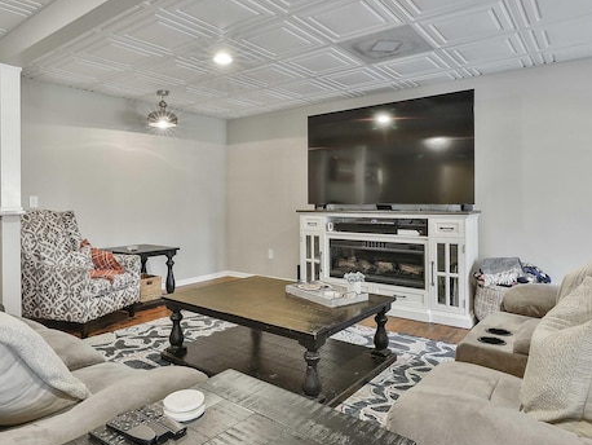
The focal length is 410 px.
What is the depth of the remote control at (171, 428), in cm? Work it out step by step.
Edge pixels: (154, 430), (187, 430)
True size parallel to the image plane ≈ 8.1 cm
Size in the image = 187 - 154 = 33 px
Distance = focal length * true size / size in the image = 410 * 8.1 / 33 = 100.6 cm
